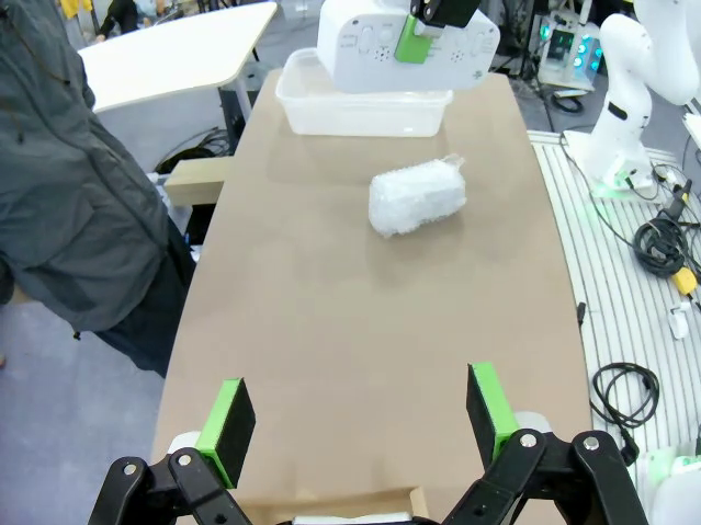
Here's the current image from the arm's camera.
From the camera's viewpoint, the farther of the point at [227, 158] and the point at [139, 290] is the point at [227, 158].
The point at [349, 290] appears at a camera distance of 58 centimeters.
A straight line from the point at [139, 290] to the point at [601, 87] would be 322 centimeters long.
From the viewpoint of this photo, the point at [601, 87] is 242 centimeters away.
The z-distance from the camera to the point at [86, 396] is 138 centimeters.
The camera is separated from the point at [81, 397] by 137 centimeters.
